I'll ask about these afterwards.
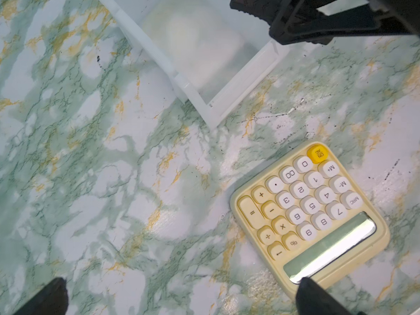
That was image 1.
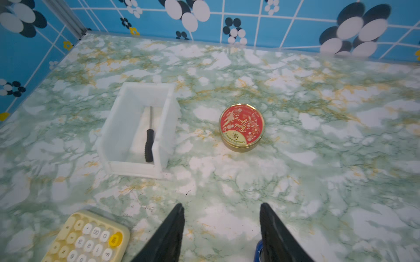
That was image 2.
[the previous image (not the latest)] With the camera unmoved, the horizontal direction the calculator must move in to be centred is left.
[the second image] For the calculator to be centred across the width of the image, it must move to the right.
